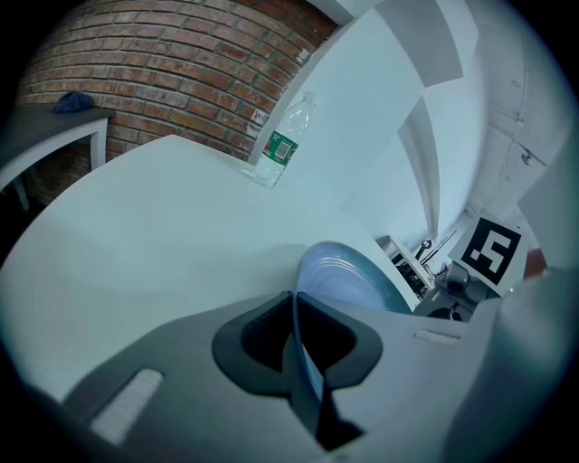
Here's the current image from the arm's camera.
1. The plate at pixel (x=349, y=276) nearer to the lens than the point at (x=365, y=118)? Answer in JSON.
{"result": true}
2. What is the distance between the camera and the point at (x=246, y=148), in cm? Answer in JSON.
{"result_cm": 50.5}
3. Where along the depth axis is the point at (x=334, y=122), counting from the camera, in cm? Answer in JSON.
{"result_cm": 35.7}
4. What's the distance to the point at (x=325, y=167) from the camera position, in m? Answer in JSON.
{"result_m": 0.465}
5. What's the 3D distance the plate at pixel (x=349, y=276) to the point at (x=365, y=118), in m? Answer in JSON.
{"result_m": 0.516}
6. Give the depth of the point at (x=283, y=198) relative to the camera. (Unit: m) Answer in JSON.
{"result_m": 0.320}
